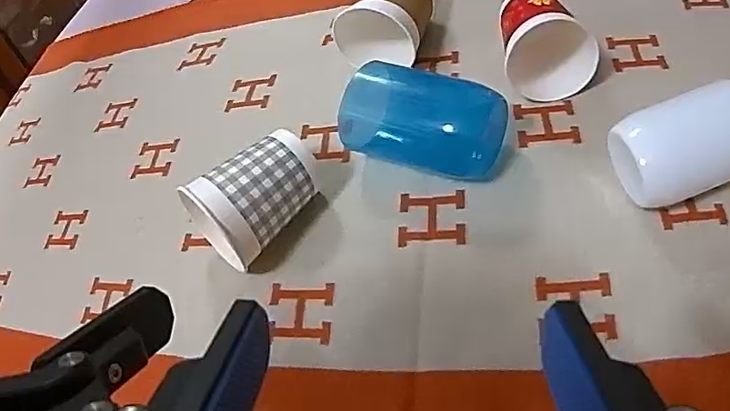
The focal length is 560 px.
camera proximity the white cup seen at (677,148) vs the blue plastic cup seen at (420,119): white cup
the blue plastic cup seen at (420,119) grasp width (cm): 6.5
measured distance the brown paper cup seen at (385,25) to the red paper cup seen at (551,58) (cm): 13.8
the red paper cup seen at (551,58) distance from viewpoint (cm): 39.9
